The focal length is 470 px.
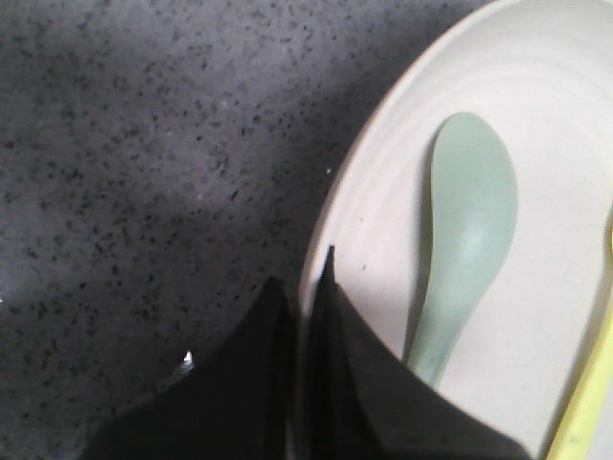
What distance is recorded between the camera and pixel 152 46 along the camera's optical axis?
5.69 inches

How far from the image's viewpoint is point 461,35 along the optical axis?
0.149 metres

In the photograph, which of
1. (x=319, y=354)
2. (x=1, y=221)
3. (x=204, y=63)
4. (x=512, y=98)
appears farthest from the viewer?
(x=512, y=98)

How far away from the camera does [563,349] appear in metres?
0.206

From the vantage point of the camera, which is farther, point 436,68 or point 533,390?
point 533,390

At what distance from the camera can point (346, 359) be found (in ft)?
0.269

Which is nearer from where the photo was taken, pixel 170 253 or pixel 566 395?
pixel 170 253

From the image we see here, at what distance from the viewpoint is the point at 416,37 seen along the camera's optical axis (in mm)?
188

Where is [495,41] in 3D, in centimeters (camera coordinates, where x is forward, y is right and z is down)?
(16.9, 6.7, -6.0)

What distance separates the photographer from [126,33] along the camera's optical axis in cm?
14.2

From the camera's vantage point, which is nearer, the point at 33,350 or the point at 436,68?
the point at 33,350

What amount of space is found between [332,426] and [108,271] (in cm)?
9.4

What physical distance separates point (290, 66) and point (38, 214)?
0.301 feet

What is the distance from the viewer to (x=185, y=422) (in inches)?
2.38

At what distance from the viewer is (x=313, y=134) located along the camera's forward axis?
16.8 centimetres

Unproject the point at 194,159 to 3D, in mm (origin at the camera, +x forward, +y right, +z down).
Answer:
(149, -36, -16)

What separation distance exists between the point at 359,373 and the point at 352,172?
2.45 inches

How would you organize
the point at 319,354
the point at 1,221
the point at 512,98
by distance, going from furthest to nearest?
the point at 512,98 → the point at 1,221 → the point at 319,354

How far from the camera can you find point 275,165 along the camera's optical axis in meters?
0.161

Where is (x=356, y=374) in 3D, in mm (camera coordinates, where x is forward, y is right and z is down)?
(77, 8, 27)

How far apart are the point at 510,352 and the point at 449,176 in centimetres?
7.8
